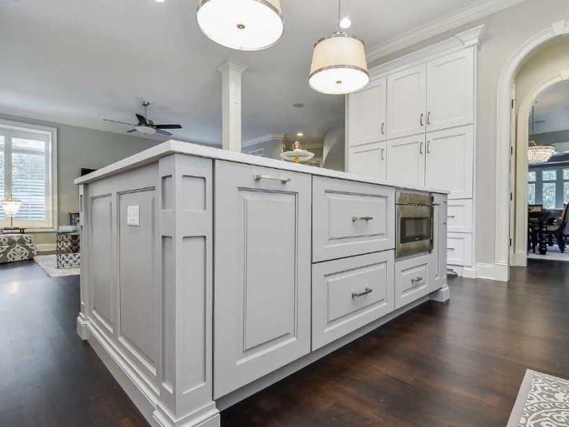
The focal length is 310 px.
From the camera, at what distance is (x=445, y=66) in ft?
11.2

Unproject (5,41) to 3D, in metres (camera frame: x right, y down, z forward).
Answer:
(-3.65, -2.26, 4.34)

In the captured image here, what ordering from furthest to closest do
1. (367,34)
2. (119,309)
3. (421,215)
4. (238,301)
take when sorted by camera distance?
(367,34) → (421,215) → (119,309) → (238,301)

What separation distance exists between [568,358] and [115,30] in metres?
5.23

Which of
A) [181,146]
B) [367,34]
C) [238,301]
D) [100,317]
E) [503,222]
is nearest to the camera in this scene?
[181,146]

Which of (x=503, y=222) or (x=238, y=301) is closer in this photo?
(x=238, y=301)

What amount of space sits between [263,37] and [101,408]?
2242 mm

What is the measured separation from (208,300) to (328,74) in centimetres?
238

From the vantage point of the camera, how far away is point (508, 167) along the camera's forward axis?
9.93ft

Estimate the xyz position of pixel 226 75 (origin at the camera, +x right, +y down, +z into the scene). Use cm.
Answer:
(-86, -210, 480)

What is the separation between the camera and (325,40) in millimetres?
2474

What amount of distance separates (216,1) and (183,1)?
2.03m

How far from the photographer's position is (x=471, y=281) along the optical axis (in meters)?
2.97

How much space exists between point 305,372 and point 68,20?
4.67m

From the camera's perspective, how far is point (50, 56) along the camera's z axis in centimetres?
472

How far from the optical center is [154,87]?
576 cm

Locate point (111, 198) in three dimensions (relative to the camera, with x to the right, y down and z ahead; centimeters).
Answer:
(-70, -6, 132)

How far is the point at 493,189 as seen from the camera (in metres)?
3.09

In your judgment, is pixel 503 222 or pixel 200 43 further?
pixel 200 43

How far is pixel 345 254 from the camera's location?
1.37m

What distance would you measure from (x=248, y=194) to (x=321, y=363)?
0.87 metres

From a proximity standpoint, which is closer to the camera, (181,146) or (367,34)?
(181,146)

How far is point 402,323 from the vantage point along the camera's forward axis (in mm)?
1850
